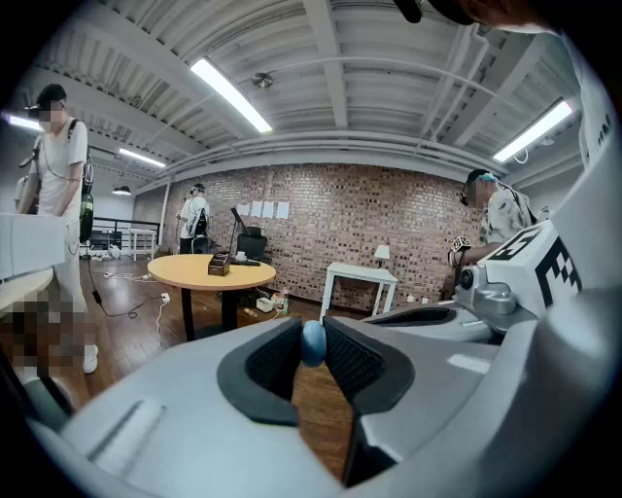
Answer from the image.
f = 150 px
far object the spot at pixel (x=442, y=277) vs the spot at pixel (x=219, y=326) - the spot at pixel (x=442, y=277)
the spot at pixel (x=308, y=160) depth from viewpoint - 2.3 meters
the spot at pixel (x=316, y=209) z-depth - 2.3 meters
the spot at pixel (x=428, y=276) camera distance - 1.9 meters
